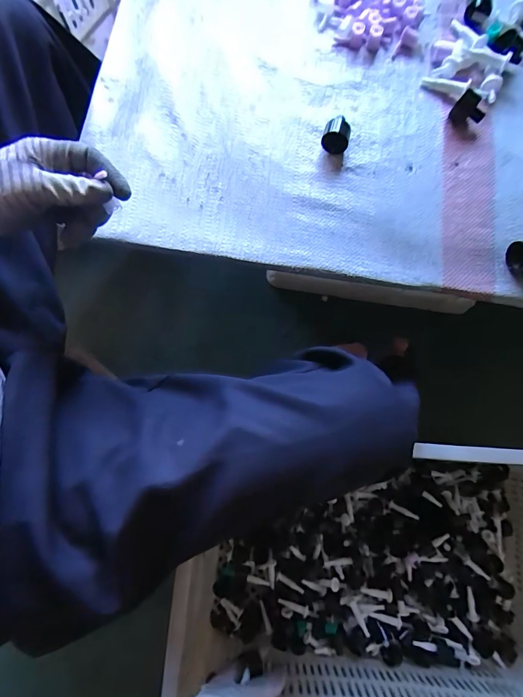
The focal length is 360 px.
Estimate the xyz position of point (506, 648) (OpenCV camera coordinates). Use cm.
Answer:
(46.2, 56.5, 68.4)

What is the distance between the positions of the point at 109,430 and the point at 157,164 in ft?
1.009

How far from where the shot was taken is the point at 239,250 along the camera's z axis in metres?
0.409

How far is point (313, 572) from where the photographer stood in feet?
2.323

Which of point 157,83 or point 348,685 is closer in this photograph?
point 157,83

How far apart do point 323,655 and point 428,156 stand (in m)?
0.831

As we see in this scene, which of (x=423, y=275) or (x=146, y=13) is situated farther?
(x=146, y=13)

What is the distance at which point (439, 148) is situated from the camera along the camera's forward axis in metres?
0.428

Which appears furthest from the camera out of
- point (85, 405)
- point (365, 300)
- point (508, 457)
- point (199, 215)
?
point (365, 300)

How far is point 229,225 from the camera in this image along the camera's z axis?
1.360 ft

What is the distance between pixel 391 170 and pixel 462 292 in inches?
6.43

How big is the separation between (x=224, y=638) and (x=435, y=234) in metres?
0.772

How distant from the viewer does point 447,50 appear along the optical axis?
440 mm

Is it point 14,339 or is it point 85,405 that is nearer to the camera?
point 14,339

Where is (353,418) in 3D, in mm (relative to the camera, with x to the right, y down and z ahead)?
(76, 58, 301)

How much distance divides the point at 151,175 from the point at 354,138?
0.795ft

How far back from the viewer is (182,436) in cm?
33.4

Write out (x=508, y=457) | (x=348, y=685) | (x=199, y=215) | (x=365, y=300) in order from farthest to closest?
(x=365, y=300) > (x=348, y=685) > (x=508, y=457) > (x=199, y=215)

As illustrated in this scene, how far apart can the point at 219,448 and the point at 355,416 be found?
11.8cm

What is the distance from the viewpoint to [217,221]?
41.6 cm

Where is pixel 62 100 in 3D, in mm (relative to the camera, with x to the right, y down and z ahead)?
(-258, -322, 471)

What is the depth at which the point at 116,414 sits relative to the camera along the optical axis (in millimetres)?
368

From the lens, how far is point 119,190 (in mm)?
335
